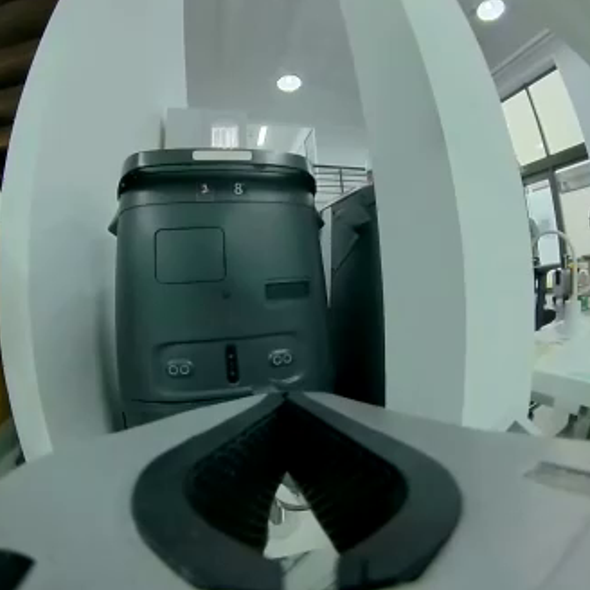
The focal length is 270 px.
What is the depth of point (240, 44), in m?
4.12
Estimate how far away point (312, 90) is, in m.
5.18
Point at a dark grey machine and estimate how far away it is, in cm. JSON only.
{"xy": [222, 301], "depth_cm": 58.8}
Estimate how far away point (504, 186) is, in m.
0.39
